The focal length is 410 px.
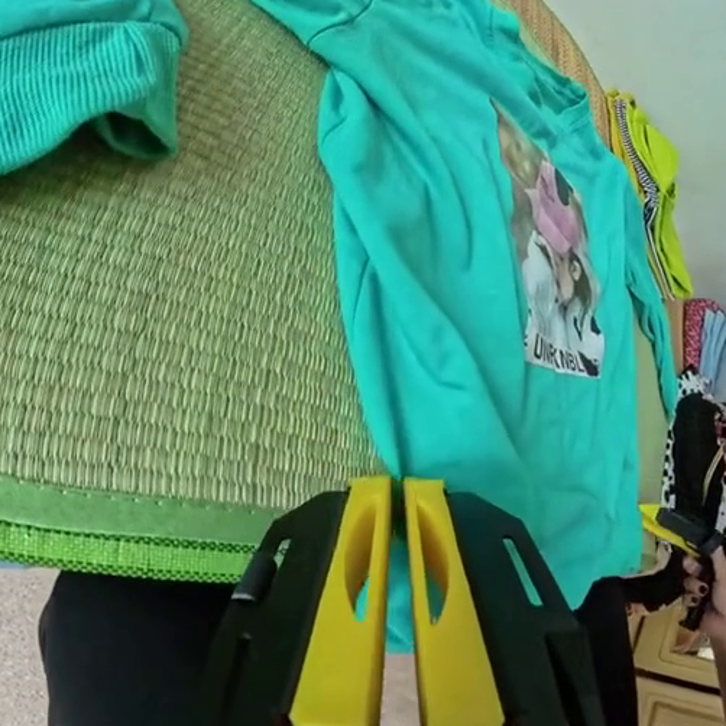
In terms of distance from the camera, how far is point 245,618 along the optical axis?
69 mm

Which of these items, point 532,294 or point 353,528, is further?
point 532,294

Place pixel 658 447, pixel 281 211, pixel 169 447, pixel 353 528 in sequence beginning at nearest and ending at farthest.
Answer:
pixel 353 528 < pixel 169 447 < pixel 281 211 < pixel 658 447

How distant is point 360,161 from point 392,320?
8.1cm

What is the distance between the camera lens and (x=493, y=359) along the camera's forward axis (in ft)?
0.819

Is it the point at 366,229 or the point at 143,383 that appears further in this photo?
the point at 366,229

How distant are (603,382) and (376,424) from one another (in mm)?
348

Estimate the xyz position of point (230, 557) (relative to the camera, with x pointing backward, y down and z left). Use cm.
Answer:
(-12.4, 6.3, 4.7)

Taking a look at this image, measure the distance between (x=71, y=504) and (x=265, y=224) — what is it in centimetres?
12.5

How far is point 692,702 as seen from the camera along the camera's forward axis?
810 millimetres

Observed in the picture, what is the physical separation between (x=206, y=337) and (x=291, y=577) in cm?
9.2

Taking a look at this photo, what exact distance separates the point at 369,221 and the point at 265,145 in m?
0.060

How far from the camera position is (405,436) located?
180mm

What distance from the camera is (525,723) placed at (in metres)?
0.044

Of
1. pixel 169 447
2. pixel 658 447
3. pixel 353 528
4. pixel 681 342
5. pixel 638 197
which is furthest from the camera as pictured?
pixel 681 342

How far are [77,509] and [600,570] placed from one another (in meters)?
0.433

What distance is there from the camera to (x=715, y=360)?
3.082 ft

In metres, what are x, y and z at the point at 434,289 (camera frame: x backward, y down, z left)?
(-0.226, -0.041, -0.038)

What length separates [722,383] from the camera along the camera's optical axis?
907mm

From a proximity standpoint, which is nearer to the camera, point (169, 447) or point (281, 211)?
point (169, 447)

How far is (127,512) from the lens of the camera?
10.9 cm

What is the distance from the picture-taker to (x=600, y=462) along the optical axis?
1.187 feet

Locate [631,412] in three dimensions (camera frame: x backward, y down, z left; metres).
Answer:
(-0.458, 0.044, -0.345)
